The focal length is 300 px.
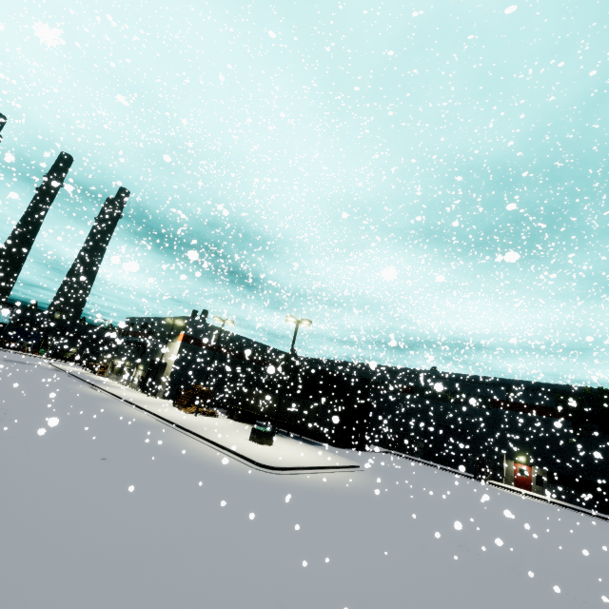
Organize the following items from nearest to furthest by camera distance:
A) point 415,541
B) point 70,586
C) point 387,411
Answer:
point 70,586
point 415,541
point 387,411

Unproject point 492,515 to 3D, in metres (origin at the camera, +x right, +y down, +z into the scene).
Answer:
(11.29, 12.66, 18.30)

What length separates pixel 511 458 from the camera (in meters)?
32.1

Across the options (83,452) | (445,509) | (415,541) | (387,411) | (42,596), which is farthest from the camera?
(387,411)

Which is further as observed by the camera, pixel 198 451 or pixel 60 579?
pixel 198 451

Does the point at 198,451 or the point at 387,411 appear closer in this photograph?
the point at 198,451

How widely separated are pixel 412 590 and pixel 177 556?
6.15 meters

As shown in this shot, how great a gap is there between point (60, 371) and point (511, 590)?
57915 mm

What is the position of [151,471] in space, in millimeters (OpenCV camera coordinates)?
(-6281, 6868, 12523)

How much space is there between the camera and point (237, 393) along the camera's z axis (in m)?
39.7

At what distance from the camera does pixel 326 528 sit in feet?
35.4

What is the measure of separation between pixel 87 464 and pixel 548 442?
38.9 metres

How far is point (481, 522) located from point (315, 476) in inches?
356

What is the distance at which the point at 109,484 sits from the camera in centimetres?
1033

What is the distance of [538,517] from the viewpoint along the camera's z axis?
20.7 m

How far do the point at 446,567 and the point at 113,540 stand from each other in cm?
998

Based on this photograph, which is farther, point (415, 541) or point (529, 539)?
point (529, 539)

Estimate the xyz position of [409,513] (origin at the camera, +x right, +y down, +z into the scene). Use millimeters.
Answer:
(5137, 10203, 14875)

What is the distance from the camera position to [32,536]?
6770 mm

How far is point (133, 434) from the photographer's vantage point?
1805cm

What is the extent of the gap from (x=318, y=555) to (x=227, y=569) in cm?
291

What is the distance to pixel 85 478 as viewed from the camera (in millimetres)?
10406

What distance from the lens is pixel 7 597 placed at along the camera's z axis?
5.05 metres
